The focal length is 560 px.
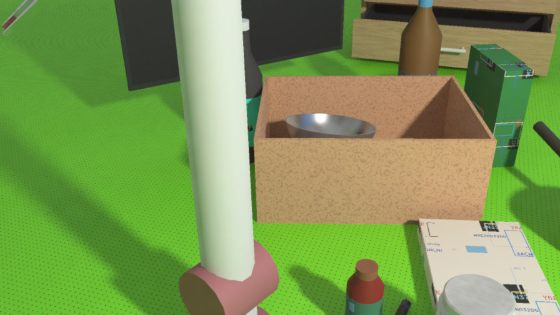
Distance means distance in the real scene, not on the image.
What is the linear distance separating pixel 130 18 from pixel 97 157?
31.7cm

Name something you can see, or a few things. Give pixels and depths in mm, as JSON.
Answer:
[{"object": "box", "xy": [499, 95], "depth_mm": 1093}, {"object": "bottle", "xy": [364, 290], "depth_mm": 731}]

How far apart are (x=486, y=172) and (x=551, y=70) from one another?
0.908m

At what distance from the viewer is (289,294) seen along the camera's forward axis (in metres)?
0.845

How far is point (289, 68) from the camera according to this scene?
172.0cm

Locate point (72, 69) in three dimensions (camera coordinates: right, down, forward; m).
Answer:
(-0.650, -0.275, 1.741)

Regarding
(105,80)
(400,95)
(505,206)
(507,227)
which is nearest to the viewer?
(507,227)

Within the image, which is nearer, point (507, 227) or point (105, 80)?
point (507, 227)

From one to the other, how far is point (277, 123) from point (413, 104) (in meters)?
0.299

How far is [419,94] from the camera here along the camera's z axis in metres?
1.188

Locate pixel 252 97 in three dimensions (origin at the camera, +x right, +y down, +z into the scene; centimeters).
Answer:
(-5.5, -12.2, 113.3)

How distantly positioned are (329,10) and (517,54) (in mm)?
593

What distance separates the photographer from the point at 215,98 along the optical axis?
1.787 ft

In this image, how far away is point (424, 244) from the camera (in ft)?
2.959

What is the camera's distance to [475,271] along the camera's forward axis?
84.0 cm

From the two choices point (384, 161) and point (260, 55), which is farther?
point (260, 55)

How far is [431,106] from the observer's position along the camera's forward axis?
120.1cm

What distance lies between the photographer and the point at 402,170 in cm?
94.4
